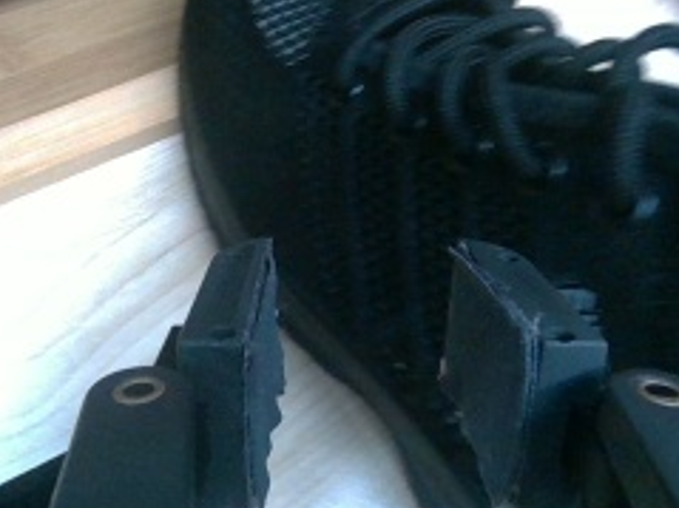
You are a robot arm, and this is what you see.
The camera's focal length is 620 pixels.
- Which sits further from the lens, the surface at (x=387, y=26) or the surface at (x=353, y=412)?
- The surface at (x=353, y=412)
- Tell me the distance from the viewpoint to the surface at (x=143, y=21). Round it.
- About 9 inches
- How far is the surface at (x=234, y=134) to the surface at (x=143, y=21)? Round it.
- About 3 inches
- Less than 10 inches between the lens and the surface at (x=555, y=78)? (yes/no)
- Yes
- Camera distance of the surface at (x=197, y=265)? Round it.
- About 8 inches
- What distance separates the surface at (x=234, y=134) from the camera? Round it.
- About 7 inches
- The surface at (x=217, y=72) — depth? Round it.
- About 7 inches
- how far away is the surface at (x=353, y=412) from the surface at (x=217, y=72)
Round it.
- About 4 inches
